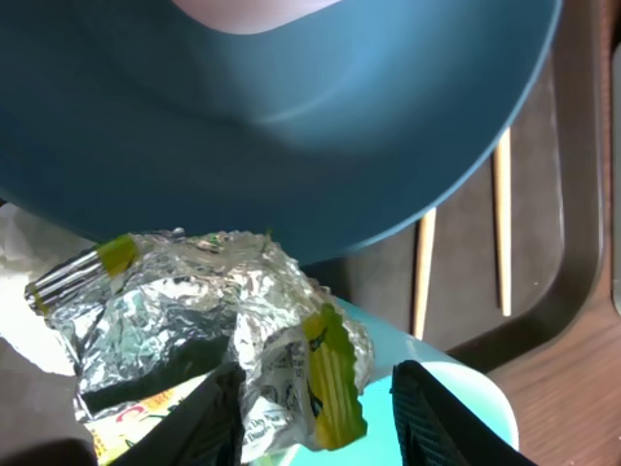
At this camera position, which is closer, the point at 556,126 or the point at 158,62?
the point at 158,62

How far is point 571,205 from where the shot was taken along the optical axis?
219 millimetres

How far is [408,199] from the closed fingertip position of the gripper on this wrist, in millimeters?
65

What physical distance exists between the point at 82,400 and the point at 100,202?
0.05 meters

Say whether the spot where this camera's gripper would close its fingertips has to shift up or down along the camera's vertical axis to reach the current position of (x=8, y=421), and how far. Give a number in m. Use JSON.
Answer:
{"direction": "down", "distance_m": 0.034}

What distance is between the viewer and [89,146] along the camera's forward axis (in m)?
0.12

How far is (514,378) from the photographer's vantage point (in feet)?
0.79

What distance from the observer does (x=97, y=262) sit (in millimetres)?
87

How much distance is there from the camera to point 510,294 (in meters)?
0.22

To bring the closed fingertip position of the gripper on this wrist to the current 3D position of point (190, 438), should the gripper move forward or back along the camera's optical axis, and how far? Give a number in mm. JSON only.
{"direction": "back", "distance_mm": 31}

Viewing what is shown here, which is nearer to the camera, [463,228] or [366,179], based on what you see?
[366,179]

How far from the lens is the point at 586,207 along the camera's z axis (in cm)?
21.5

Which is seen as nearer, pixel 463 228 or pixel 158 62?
pixel 158 62

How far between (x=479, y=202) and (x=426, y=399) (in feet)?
0.50

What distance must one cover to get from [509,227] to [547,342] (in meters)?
0.07

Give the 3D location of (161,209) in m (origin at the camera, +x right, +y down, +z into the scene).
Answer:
(-0.043, -0.007, 0.122)

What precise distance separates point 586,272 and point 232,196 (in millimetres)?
196

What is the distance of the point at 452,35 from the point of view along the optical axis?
6.01 inches

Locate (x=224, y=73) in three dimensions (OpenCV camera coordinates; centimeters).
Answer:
(-3.1, -5.7, 15.1)

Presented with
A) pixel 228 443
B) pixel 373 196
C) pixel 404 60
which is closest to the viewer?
pixel 228 443

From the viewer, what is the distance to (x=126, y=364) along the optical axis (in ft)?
0.28

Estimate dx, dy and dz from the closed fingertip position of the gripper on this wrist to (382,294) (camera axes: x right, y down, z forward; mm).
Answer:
(33, -6, 99)

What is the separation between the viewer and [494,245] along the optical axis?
21.0 cm

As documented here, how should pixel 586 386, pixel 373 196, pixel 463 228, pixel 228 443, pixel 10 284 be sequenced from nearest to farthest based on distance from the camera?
pixel 228 443, pixel 10 284, pixel 373 196, pixel 463 228, pixel 586 386

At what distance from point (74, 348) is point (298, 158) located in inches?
3.84

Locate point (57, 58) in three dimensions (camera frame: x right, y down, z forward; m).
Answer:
(-0.076, -0.053, 0.127)

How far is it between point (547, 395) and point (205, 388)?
0.25 m
